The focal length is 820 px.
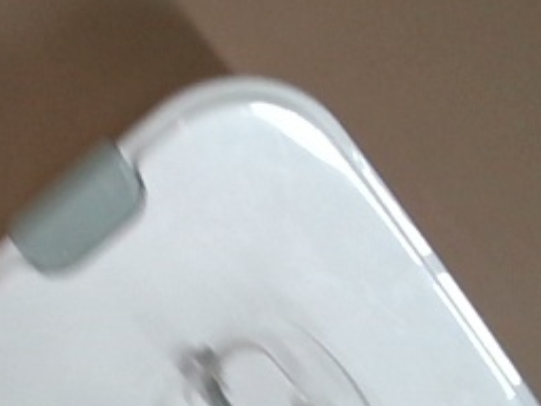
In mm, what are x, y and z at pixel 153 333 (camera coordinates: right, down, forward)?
(-58, 65, 403)

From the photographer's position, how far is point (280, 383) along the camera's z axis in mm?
430

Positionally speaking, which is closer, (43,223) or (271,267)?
(43,223)

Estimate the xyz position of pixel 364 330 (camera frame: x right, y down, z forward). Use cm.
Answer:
(4.8, 6.7, 43.4)

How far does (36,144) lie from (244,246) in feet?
0.611

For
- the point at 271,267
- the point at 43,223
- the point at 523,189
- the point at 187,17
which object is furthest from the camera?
the point at 523,189

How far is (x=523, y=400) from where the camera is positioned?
469 mm

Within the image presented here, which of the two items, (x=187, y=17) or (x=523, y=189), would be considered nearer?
(x=187, y=17)

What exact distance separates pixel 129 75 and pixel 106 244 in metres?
0.171

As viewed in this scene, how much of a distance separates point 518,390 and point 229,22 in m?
0.276

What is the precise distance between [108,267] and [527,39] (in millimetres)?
341

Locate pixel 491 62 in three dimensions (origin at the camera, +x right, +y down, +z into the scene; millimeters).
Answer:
(140, -88, 587)

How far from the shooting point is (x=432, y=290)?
0.436 meters

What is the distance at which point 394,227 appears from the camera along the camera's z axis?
1.388 feet

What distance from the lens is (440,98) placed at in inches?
22.96

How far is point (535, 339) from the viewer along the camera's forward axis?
0.651 m

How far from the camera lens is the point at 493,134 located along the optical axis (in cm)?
60.0

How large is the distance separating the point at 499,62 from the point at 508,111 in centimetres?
3.3

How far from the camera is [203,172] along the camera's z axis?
38.9cm

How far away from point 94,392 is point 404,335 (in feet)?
0.538

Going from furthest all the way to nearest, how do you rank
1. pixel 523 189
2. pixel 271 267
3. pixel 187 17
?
pixel 523 189 → pixel 187 17 → pixel 271 267

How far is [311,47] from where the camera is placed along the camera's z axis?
55.2 cm
